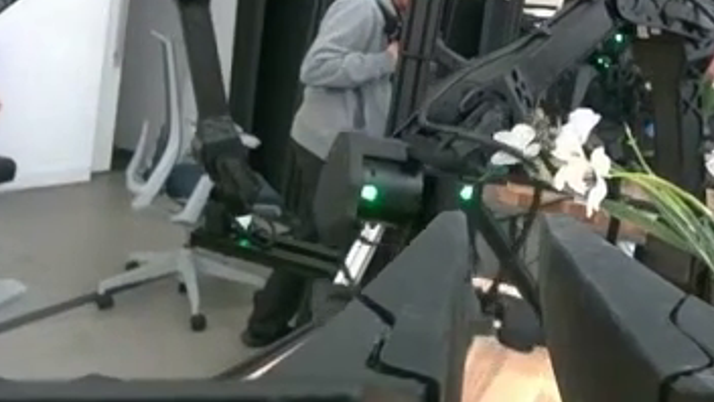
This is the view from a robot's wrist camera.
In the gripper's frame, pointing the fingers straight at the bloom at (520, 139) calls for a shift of 4.0 cm to the right and 12.9 cm down.
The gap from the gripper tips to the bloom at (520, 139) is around 40.7 cm.
